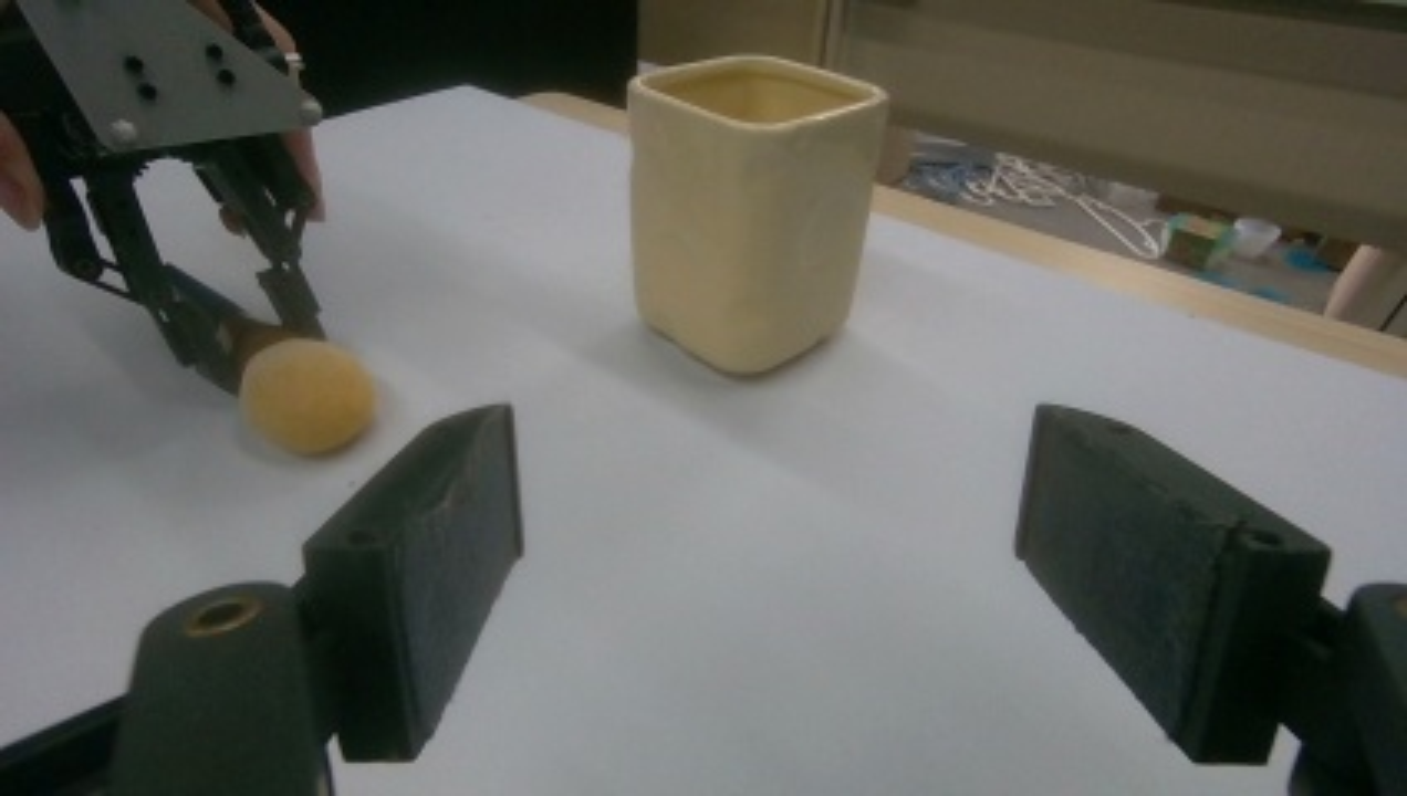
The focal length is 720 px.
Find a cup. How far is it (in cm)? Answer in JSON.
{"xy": [758, 230], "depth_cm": 26.5}
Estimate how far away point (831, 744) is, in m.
0.189
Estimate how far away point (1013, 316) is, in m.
0.364
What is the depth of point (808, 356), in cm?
32.9
